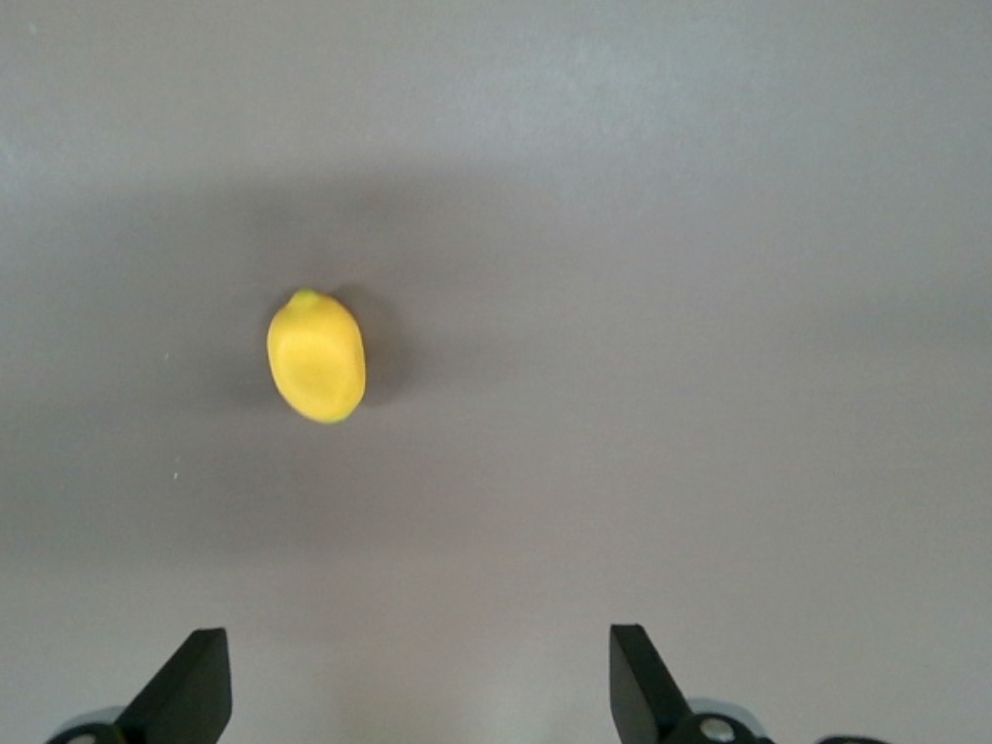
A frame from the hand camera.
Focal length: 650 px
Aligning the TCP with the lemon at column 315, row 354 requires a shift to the left.
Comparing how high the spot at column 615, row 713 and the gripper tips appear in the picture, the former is lower.
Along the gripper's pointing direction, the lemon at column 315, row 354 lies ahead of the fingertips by 0.260 metres.
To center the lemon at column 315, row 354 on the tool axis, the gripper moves 0.081 metres to the left and 0.061 metres up.
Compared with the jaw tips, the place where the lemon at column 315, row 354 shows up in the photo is higher.
